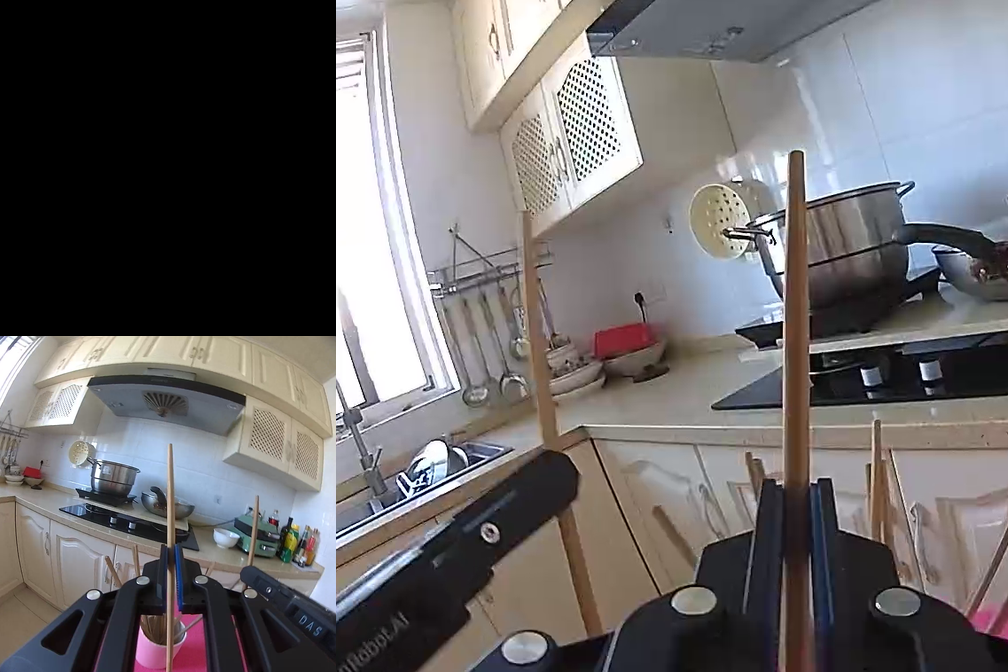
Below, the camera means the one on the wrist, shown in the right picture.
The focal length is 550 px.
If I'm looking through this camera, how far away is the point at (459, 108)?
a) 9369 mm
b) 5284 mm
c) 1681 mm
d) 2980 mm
c

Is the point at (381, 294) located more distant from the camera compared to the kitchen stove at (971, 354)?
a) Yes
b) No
a

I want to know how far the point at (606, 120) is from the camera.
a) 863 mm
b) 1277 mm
b

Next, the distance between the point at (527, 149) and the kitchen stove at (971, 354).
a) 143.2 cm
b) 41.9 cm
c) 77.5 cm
a

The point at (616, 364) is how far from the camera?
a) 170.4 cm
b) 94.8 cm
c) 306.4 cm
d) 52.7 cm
a

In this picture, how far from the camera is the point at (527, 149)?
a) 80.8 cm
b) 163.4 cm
b

